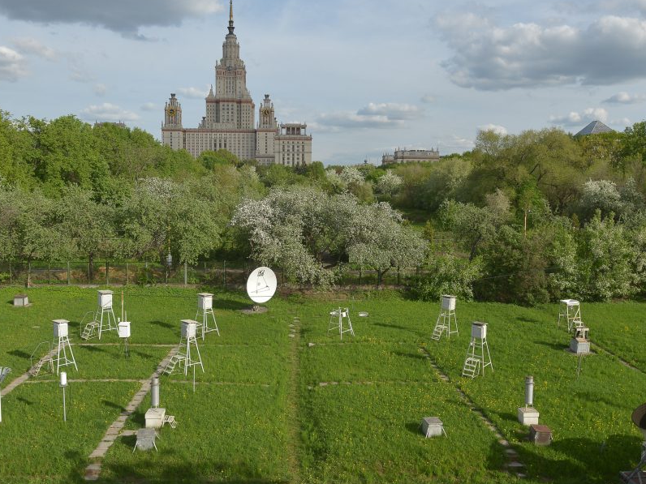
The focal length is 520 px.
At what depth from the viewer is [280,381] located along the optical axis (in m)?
15.7

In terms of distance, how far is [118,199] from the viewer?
4233 cm

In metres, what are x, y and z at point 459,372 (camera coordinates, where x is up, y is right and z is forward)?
(-4.12, 4.31, 16.45)

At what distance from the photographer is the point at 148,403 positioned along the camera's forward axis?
13860 millimetres

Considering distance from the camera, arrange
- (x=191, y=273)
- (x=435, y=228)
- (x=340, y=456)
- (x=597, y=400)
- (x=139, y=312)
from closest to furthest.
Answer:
(x=340, y=456)
(x=597, y=400)
(x=139, y=312)
(x=191, y=273)
(x=435, y=228)

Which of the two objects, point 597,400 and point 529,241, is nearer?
point 597,400

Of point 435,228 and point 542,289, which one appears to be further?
point 435,228

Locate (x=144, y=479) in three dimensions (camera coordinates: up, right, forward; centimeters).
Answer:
(-486, -365, 1059)

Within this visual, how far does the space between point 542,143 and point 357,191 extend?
30.9m

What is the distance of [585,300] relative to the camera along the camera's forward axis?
27061 mm

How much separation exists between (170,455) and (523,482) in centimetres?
749

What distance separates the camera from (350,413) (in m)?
13.4

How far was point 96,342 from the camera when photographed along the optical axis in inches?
754

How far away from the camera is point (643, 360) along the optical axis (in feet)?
59.2

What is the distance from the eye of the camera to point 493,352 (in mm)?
18589

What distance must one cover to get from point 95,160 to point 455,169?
4599 cm

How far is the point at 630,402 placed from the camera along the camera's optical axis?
14.5 metres

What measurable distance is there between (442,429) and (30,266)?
90.3ft

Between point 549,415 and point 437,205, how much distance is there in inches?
2397

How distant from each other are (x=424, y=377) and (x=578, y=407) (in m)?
4.22

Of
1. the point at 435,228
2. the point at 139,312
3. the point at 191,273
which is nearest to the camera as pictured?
the point at 139,312

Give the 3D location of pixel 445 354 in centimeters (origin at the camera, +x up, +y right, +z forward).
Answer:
(-392, 424, 1809)

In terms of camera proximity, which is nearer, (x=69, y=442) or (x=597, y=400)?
(x=69, y=442)
